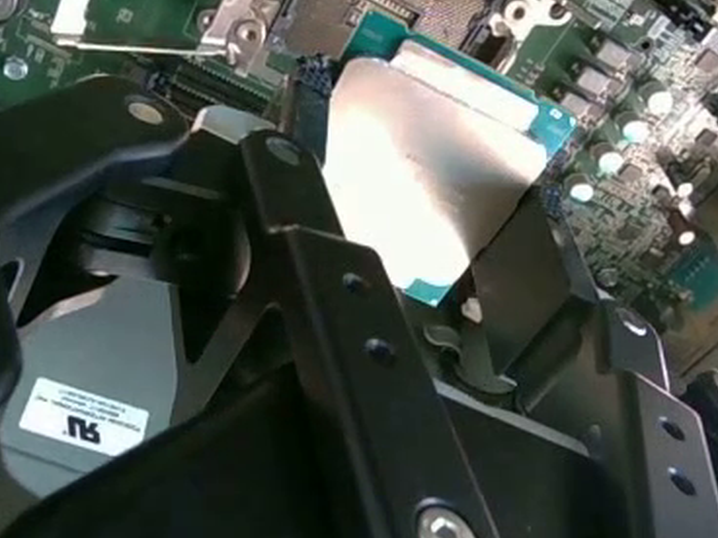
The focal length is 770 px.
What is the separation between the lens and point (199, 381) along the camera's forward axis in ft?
0.335

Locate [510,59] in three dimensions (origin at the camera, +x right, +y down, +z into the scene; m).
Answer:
(0.048, -0.067, 0.240)

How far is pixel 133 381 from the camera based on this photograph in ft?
0.699

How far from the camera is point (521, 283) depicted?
0.143 metres

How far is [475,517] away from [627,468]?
2.8cm

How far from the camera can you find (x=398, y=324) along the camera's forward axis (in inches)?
3.36

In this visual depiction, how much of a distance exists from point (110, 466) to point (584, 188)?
0.230 meters

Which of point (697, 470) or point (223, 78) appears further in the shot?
point (223, 78)

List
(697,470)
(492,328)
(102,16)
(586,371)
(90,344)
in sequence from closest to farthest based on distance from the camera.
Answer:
(697,470) < (586,371) < (492,328) < (90,344) < (102,16)

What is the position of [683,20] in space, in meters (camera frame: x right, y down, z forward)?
(0.097, -0.074, 0.224)

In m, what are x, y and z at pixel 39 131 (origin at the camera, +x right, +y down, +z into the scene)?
(-0.038, -0.016, 0.090)

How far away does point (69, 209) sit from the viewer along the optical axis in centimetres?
9.0

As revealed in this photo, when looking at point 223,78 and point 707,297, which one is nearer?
point 223,78

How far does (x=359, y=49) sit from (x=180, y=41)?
130 millimetres

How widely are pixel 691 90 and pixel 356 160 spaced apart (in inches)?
6.27

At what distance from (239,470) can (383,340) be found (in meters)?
0.021

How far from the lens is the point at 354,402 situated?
0.072 meters

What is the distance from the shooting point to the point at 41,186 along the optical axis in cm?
8.3

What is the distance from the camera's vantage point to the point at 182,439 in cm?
7.0

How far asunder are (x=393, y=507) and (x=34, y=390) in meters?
0.157

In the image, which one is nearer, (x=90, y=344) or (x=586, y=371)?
(x=586, y=371)

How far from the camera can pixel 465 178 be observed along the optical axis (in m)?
0.148

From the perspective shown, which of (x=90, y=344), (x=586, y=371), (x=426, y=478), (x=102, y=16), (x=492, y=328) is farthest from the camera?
(x=102, y=16)
